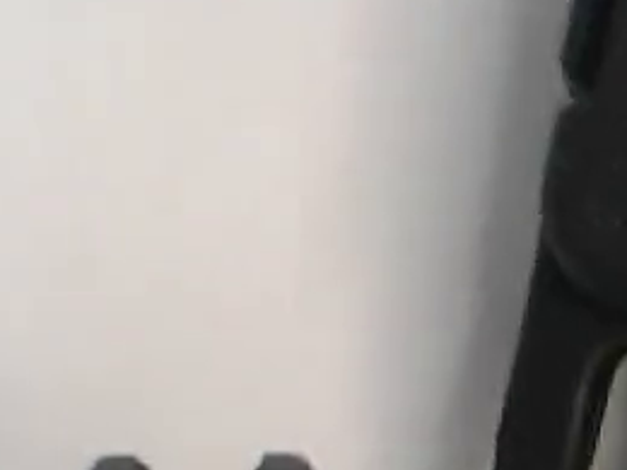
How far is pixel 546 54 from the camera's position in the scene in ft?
0.719

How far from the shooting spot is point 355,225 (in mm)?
231

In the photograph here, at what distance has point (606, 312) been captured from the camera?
0.183 meters

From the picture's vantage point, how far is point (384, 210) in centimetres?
23.0

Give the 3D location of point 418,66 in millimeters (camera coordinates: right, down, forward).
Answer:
(19, -31, 227)

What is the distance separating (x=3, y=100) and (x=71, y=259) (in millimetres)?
39

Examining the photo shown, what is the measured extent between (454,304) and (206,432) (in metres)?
0.058

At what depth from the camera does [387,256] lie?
229mm

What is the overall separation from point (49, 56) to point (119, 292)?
5.4cm

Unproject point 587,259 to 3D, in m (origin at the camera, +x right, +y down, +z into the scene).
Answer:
(0.038, 0.004, 0.174)

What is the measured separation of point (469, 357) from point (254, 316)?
0.143ft

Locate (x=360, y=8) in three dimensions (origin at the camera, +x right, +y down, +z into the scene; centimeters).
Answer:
(0.9, -4.3, 23.1)

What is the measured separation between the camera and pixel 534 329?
0.189m

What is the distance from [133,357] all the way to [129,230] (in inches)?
1.07

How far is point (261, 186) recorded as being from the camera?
23.8 cm

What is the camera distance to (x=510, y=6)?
221 mm

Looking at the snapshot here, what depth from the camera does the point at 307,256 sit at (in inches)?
9.24

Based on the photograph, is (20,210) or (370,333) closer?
(370,333)

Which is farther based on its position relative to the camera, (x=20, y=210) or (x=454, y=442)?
(x=20, y=210)
